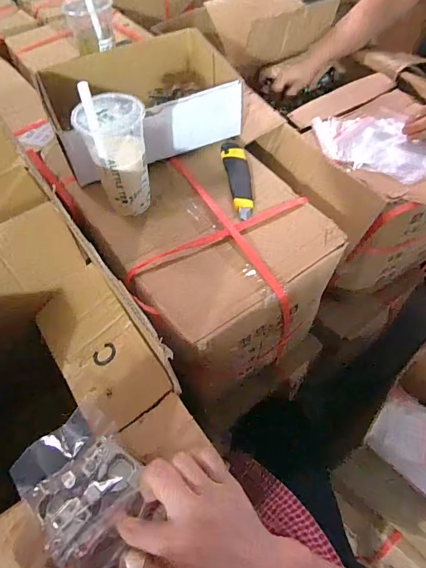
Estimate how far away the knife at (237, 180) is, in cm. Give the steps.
Edges: (228, 141), (248, 218)
Actual size parallel to the image plane ≈ 13.0 cm
Size in the image = sqrt((248 - 228)^2 + (218 - 141)^2) = 80 px
Focal length ≈ 390 px
Depth = focal length * actual size / size in the image = 390 * 13.0 / 80 = 63.4 cm
